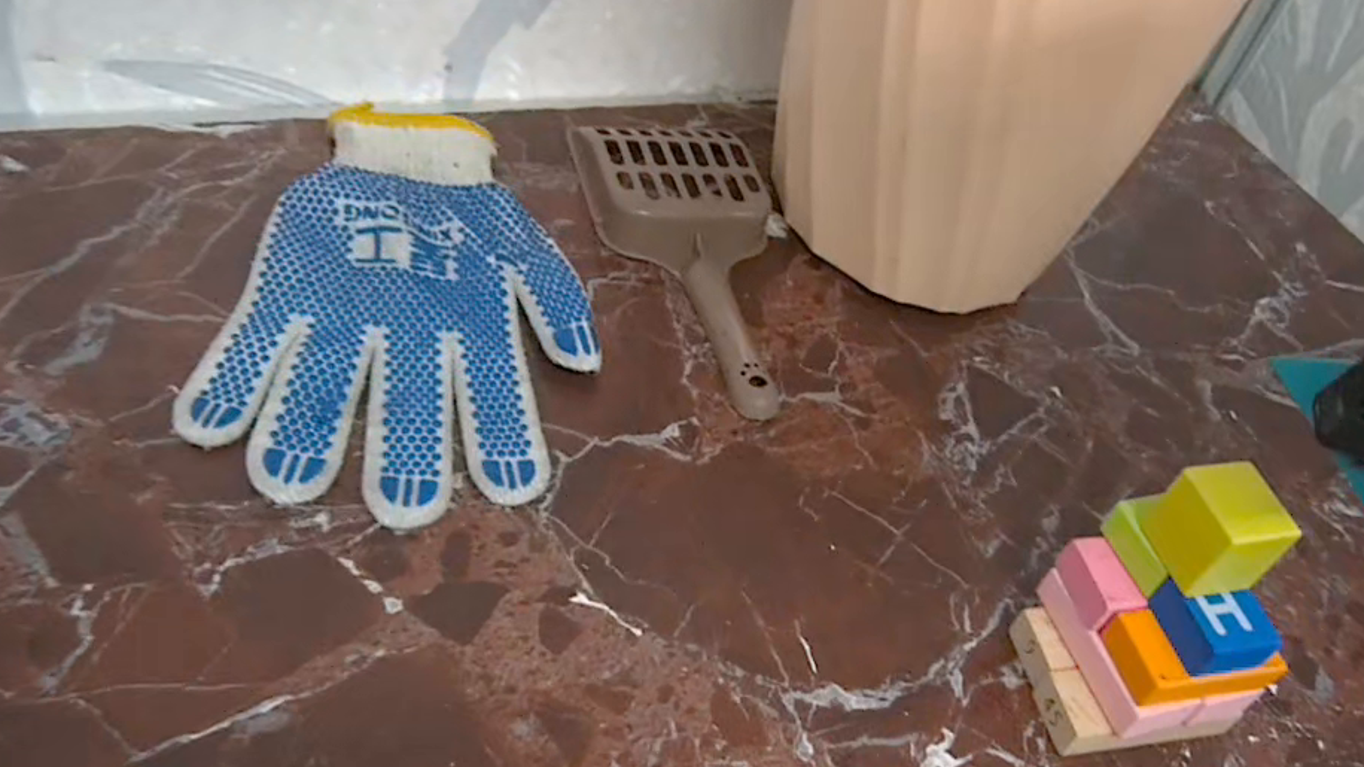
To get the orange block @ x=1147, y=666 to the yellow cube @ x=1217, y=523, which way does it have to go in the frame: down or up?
up
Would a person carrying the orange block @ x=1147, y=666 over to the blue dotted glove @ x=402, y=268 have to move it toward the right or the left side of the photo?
left
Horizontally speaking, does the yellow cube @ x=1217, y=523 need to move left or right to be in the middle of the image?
left
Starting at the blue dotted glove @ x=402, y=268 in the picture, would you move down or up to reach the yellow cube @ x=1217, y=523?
down
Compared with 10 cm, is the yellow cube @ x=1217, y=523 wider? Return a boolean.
false
